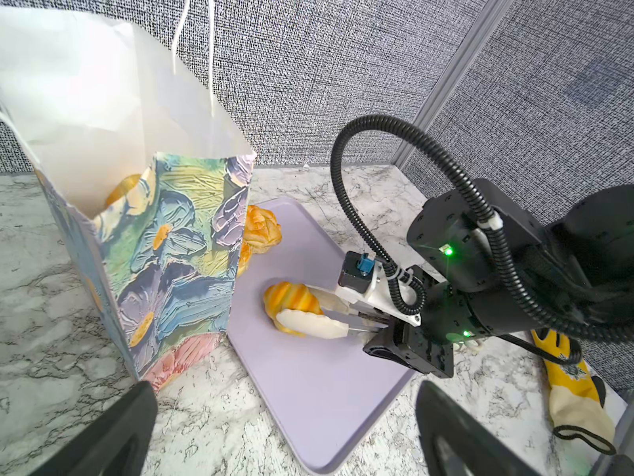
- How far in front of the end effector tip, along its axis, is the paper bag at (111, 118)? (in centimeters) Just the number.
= 24.8
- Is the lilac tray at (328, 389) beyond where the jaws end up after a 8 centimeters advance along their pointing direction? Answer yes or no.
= yes
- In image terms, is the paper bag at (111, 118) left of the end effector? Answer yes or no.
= yes
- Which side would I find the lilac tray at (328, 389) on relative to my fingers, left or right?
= right
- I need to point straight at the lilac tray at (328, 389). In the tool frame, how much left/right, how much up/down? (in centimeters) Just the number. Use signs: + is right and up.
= (6.3, -23.2)
